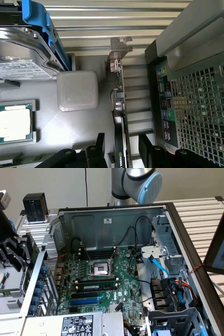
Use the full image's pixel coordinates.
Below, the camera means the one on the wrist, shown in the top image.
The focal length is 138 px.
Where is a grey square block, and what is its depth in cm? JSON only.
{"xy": [77, 91], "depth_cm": 9.3}
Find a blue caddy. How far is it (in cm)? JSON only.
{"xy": [35, 15], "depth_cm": 8.6}
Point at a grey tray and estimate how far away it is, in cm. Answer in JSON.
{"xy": [87, 122], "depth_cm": 22.7}
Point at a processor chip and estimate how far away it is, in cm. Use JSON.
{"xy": [15, 122], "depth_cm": 19.8}
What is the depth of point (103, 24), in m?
0.265
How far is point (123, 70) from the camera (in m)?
0.255
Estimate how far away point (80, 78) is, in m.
0.094
